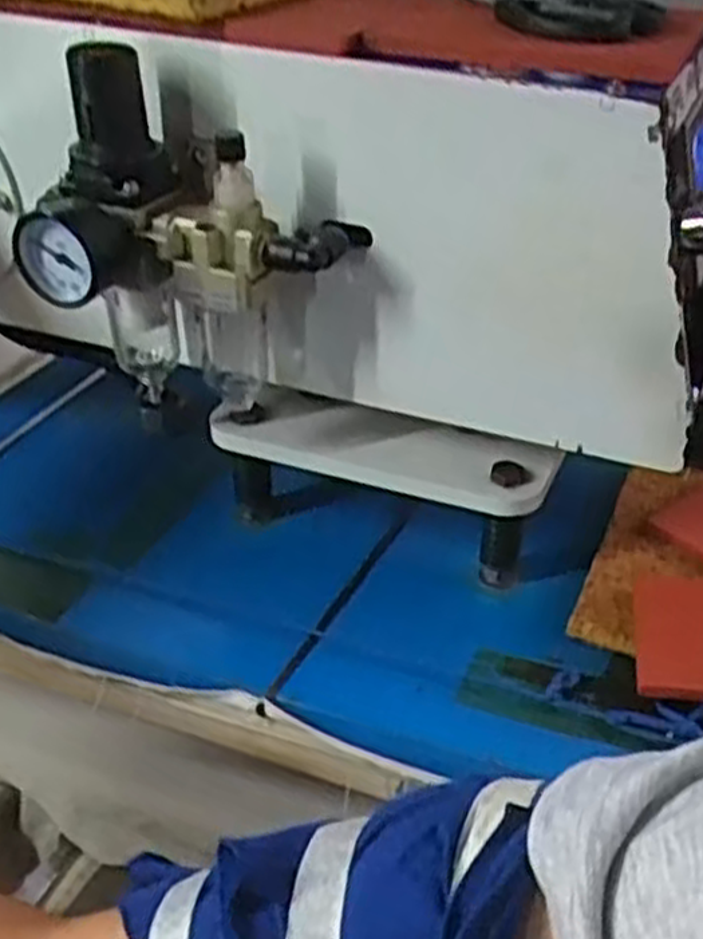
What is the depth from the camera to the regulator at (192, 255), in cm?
43.4
